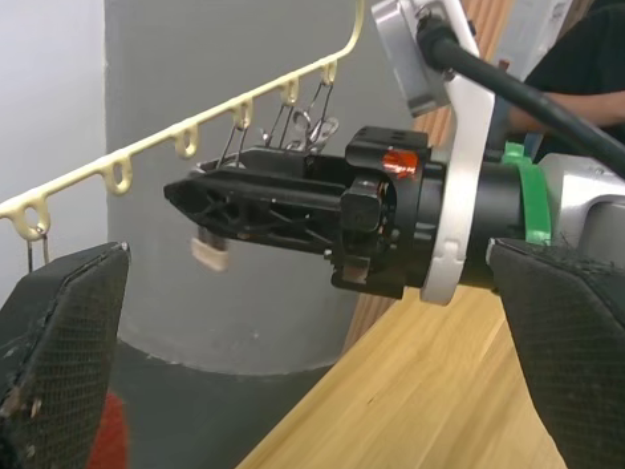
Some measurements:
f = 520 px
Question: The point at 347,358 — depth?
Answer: 0.461 m

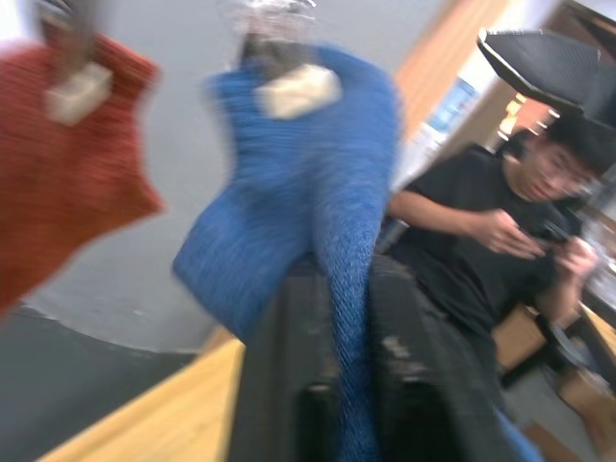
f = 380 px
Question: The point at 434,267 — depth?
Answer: 0.966 m

